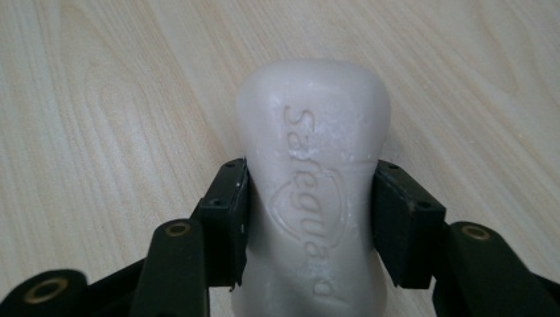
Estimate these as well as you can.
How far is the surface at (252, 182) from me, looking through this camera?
7.9 cm
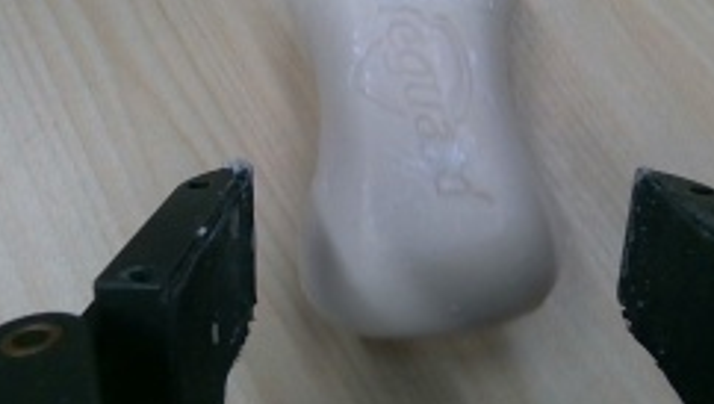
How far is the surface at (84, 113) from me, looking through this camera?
15.3 cm
